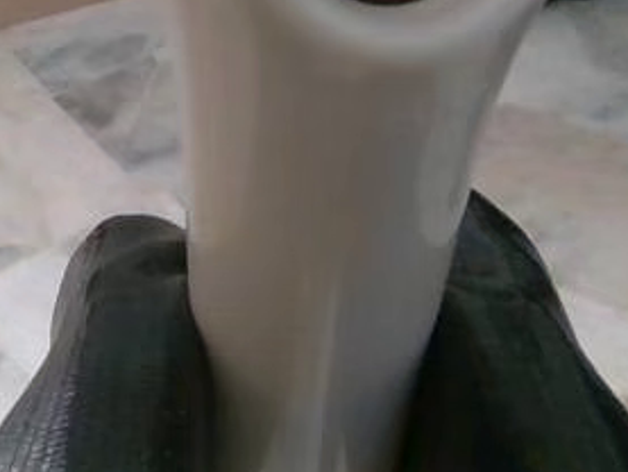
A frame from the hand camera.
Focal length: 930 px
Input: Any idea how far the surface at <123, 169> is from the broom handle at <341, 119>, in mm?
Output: Somewhere around 1260 mm.
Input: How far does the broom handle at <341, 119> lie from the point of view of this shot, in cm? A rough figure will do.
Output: Looks like 6 cm.
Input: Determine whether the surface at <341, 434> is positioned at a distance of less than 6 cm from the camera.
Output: No.
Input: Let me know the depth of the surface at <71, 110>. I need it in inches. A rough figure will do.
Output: Somewhere near 55 in.
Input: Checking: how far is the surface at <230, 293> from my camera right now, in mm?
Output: Depth: 70 mm.
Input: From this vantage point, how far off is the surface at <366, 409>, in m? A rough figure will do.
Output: Close to 0.08 m.
